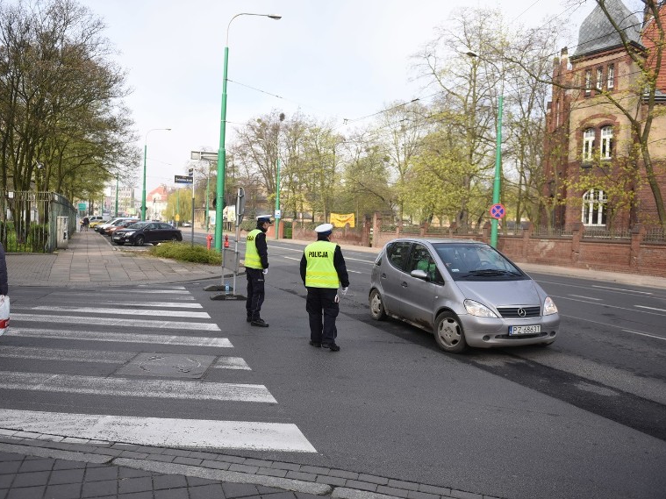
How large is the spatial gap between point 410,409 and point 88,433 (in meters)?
2.72

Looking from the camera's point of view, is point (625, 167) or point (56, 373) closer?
point (56, 373)

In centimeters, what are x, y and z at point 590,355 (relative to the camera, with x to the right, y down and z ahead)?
(350, 144, 760)

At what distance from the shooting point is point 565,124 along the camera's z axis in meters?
34.1

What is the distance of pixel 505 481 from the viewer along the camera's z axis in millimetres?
3694

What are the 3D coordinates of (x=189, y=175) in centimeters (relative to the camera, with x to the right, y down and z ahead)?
(-542, -278, 2072)

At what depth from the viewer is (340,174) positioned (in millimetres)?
57280

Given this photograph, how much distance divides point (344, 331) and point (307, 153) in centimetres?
5086

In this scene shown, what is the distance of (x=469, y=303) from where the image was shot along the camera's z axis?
7.22 meters

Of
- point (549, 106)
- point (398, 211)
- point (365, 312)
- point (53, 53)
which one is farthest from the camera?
point (398, 211)

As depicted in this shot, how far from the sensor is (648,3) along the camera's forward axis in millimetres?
17877

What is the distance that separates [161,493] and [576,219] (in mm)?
35956

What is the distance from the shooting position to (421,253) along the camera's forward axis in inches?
336

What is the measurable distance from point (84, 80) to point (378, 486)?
2379 cm

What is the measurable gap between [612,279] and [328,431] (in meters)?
21.8

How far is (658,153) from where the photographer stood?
32.3m

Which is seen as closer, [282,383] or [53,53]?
[282,383]

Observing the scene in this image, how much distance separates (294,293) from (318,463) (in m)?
10.1

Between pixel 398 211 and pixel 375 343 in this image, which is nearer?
pixel 375 343

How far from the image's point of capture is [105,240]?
36.4m

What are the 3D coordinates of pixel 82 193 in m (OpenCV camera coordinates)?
(-25.03, -5.62, 54.82)

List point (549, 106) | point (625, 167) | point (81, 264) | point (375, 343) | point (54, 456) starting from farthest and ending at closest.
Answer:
point (549, 106) > point (625, 167) > point (81, 264) > point (375, 343) > point (54, 456)

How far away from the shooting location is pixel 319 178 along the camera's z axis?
192ft
